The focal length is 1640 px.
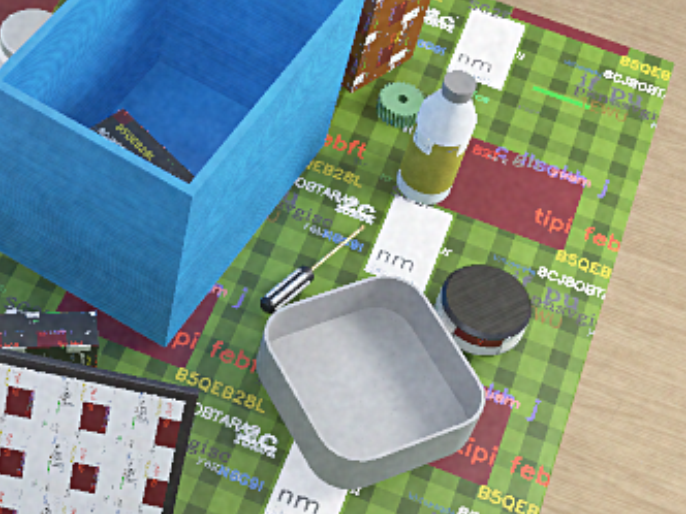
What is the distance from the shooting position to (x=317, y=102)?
5.022 ft

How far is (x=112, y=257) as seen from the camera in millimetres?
1415

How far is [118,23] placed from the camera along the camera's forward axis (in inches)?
59.80

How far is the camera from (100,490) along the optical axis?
125.3 centimetres

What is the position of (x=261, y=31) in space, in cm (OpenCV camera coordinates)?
(-7.8, -21.4, 157.5)

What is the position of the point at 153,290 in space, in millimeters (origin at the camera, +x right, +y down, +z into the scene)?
(-164, 28, 1418)

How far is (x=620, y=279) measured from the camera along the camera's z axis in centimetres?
252.3

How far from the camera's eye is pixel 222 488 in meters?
1.399

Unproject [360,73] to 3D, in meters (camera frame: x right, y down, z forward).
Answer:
(0.017, -0.185, 1.681)

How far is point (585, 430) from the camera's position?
2.348 m

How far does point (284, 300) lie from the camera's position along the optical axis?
59.54 inches

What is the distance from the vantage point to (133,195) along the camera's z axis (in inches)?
52.69
